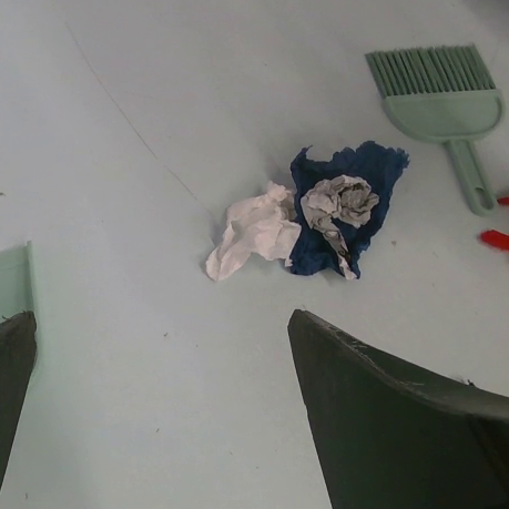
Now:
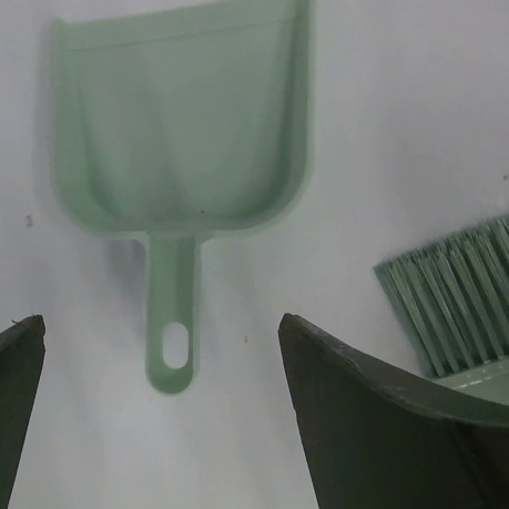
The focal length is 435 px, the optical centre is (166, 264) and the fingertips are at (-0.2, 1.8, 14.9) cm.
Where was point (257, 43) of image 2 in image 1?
[2, 281]
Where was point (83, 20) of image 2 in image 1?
out of view
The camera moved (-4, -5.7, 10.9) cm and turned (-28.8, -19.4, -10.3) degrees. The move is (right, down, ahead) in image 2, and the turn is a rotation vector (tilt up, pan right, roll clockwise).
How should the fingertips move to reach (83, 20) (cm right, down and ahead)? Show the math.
Match in image 1: out of view, so can't triangulate
Estimated depth ≈ 24.4 cm
Right of the camera = (x - centre x) × depth / focal length = (83 - 166) × 24.4 / 435 = -4.7 cm
Down from the camera = (y - centre y) × depth / focal length = (20 - 264) × 24.4 / 435 = -13.7 cm
Offset = (right, down, depth) - fingertips = (-4.7, -13.7, 24.4) - (-0.2, 1.8, 14.9) = (-4.5, -15.5, 9.5) cm
If I closed now, would that point be between the fingertips? no
